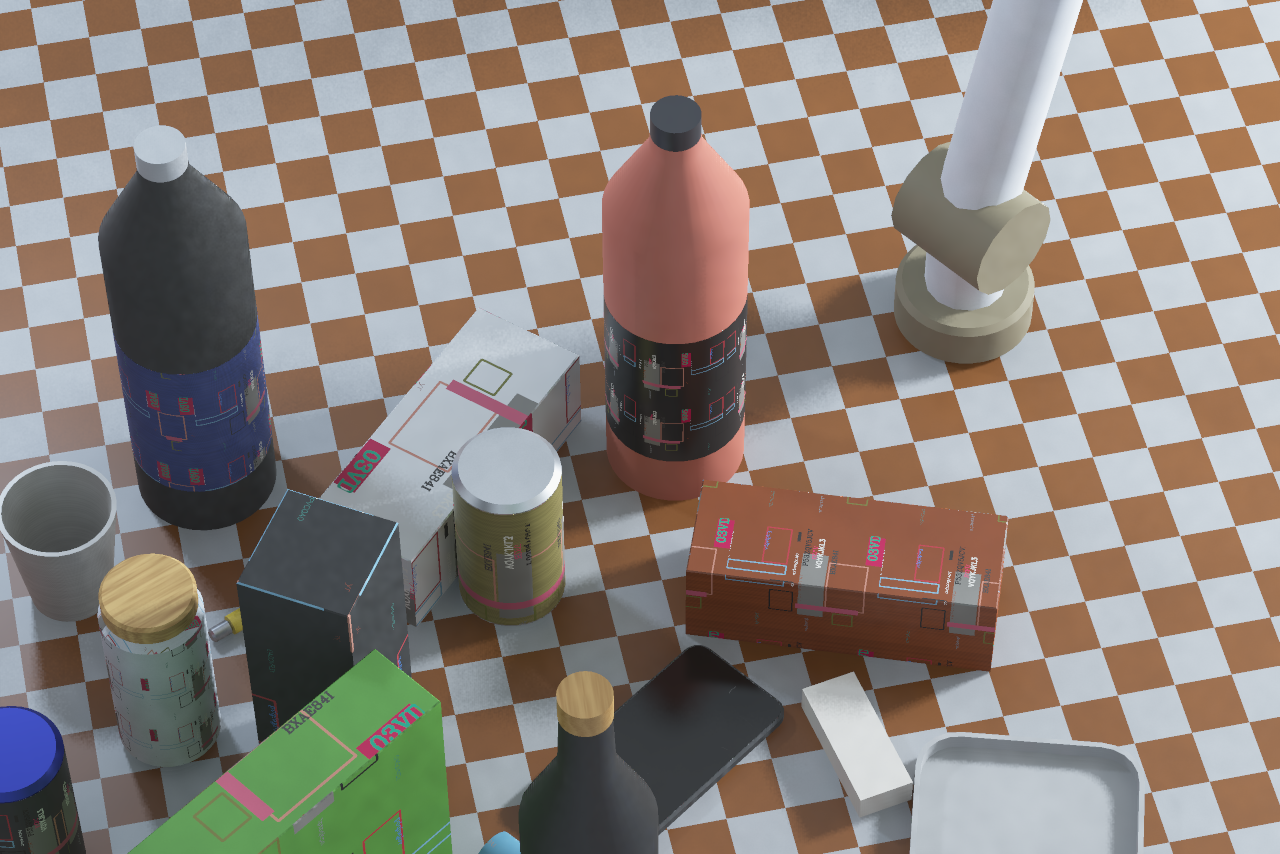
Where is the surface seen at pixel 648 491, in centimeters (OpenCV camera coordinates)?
(0.5, 4.1, 258.8)

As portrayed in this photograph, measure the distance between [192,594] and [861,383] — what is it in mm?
504

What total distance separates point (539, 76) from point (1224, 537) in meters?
0.590

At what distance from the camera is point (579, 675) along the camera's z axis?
2.140 meters

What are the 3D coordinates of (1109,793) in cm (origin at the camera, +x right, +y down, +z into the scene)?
(28.0, 21.9, 244.8)

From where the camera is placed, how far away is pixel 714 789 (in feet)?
8.053

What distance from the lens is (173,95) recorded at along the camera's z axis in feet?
9.218

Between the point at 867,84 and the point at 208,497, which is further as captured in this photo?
the point at 867,84

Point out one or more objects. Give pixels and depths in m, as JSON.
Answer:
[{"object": "can", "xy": [509, 526], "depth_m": 2.445}, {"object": "box", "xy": [435, 427], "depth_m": 2.541}]

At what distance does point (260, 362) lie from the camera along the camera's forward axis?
8.222 feet

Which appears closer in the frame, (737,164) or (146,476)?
(146,476)

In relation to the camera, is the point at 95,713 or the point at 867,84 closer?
the point at 95,713

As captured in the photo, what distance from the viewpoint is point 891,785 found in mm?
2433

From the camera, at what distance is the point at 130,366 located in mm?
2470

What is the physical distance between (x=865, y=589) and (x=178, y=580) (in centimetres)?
41.3

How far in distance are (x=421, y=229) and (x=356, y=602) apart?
50.8 cm

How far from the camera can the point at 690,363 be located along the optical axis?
8.150 ft

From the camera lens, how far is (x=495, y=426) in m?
2.541
